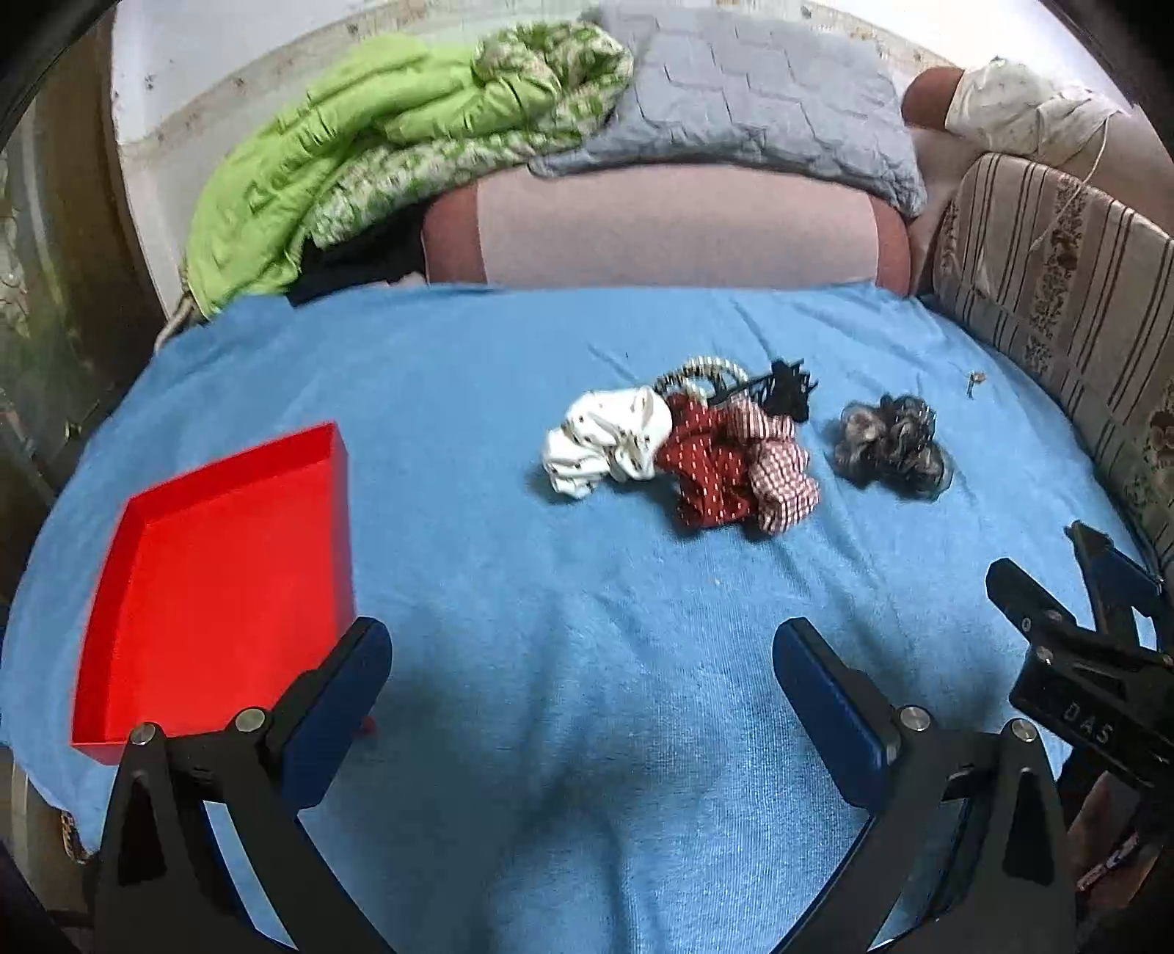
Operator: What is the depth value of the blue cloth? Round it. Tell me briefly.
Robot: It's 0.25 metres away.
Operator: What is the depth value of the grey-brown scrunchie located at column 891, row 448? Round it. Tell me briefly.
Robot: It's 0.27 metres away.
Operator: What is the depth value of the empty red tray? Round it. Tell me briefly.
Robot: It's 0.23 metres away.
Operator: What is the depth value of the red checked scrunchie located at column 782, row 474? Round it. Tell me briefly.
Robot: It's 0.25 metres away.
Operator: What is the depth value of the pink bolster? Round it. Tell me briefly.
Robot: It's 0.55 metres away.
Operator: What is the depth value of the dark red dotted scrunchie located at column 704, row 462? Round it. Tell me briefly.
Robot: It's 0.26 metres away.
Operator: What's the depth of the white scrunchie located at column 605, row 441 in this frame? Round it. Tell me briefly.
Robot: The depth is 0.26 metres.
